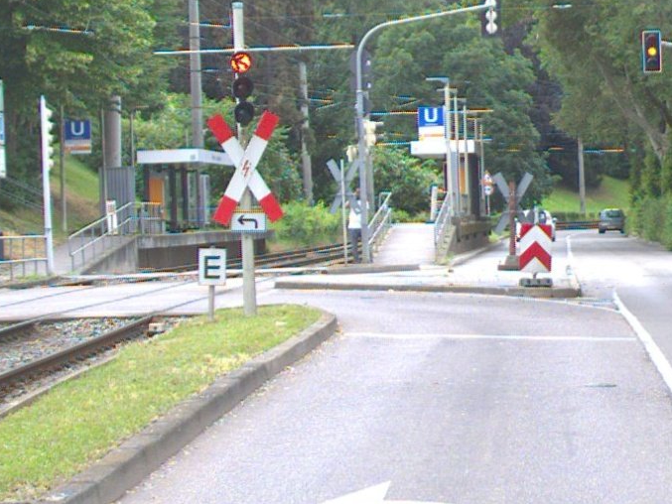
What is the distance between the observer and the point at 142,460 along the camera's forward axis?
17.8 m

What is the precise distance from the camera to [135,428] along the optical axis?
2005cm

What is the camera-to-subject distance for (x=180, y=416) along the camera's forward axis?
20847mm

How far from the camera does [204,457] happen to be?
19.3 m

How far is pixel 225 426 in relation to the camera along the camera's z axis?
20970mm
